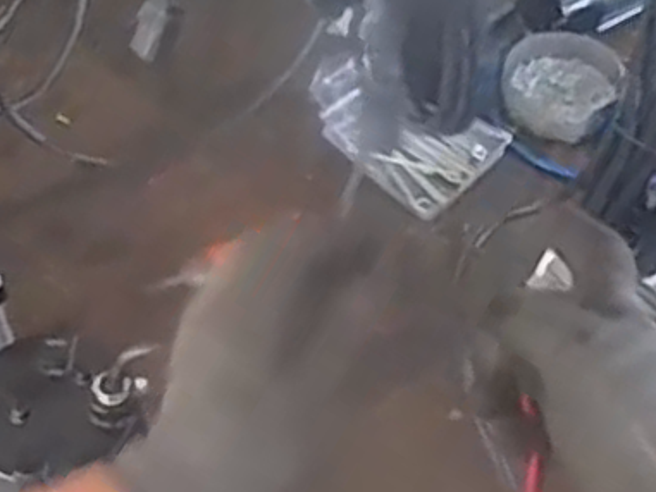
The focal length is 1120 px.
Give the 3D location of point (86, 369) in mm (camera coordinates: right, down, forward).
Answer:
(-156, 80, 727)

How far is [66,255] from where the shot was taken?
111.5 centimetres

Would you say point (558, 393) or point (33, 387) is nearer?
point (558, 393)

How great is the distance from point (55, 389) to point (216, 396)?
0.251 meters

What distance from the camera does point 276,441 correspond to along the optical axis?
1.628 feet

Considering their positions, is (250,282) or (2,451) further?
(2,451)

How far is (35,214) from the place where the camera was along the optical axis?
44.51 inches

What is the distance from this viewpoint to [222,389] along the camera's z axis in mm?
490

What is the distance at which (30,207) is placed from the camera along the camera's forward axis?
1133 millimetres

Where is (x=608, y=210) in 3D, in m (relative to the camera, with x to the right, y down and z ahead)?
(0.165, -0.021, 0.654)

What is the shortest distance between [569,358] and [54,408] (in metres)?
0.404

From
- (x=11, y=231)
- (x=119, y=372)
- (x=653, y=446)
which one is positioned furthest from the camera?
(x=11, y=231)

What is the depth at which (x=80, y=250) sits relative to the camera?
3.675ft

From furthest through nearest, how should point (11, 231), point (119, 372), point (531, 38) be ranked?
point (531, 38) > point (11, 231) > point (119, 372)

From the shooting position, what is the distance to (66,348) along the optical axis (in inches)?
28.70

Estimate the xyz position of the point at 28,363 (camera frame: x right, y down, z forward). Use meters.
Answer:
(-0.191, 0.076, 0.717)

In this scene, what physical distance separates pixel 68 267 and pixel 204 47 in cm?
37.5

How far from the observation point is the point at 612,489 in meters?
0.390

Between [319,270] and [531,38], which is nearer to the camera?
[319,270]

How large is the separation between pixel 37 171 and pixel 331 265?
0.718m

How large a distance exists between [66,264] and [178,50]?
0.371 metres

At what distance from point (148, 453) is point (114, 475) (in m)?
0.018

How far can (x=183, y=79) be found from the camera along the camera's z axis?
1.313 m
